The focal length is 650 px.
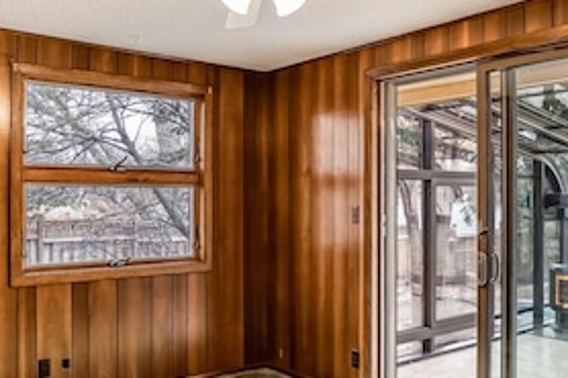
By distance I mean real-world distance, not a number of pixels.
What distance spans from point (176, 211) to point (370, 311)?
1.72m

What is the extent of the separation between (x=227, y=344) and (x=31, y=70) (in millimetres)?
2456

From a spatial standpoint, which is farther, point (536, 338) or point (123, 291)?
point (123, 291)

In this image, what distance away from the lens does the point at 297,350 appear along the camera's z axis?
508cm

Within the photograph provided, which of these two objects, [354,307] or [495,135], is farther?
[354,307]

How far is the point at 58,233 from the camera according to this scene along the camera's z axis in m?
4.61

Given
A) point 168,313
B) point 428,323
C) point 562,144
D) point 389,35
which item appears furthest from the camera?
point 428,323

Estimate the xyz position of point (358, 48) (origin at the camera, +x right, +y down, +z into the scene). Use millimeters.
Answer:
(534, -979, 4503)

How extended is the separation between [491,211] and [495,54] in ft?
2.92

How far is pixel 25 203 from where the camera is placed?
4473mm

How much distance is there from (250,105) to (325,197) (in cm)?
114

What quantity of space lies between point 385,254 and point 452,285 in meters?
2.02

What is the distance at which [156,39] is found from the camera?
448 cm

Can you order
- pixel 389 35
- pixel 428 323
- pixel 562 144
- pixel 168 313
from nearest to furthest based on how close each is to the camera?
pixel 562 144 < pixel 389 35 < pixel 168 313 < pixel 428 323

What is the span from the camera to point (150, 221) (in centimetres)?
499

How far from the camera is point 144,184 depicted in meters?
4.92

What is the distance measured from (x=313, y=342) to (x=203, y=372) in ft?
2.98

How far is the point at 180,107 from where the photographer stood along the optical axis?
5176mm

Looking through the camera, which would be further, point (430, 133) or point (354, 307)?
point (430, 133)

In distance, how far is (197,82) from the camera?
16.8ft

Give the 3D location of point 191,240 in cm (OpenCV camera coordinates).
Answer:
(-70, 40, 518)

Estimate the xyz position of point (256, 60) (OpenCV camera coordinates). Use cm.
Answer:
(-19, -98, 503)

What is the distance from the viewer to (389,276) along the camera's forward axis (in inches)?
175
